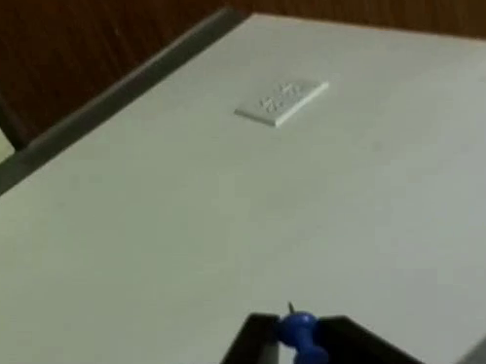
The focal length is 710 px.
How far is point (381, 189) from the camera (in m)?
0.912
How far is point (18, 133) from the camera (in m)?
1.475
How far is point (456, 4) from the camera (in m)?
1.972
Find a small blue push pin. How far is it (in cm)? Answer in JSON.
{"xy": [306, 350], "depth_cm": 15.9}
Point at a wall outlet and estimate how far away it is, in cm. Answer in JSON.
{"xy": [293, 92], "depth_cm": 119.3}
